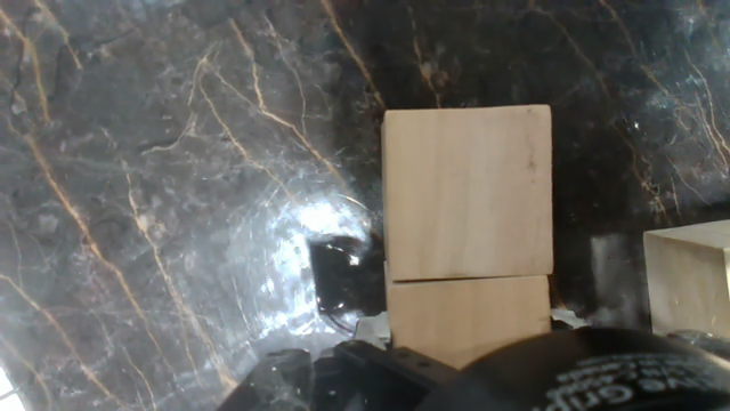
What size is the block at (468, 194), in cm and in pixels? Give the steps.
Physical size ≈ 5.9 cm
Endpoints: (465, 109), (471, 276)
Size in pixels = sqrt((471 - 465)^2 + (276 - 109)^2) = 167 px
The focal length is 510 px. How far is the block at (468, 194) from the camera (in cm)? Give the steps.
Distance from the camera = focal length * physical size / size in pixels = 510 * 5.9 / 167 = 18.0 cm
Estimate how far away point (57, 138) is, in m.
0.235
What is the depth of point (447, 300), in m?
0.184
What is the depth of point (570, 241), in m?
0.242
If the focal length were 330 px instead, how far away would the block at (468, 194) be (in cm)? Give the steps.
Distance from the camera = focal length * physical size / size in pixels = 330 * 5.9 / 167 = 11.7 cm
